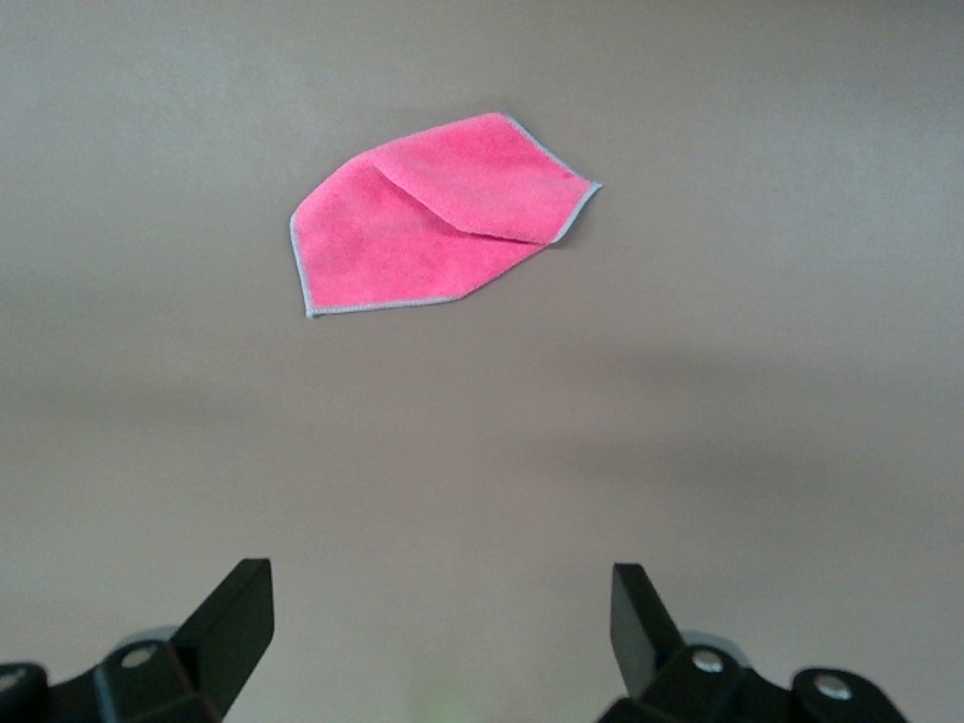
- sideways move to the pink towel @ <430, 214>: 34 millimeters to the left
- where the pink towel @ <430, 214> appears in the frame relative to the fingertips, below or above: above
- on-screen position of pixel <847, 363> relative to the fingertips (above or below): above
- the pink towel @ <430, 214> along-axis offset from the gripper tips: 359 millimeters
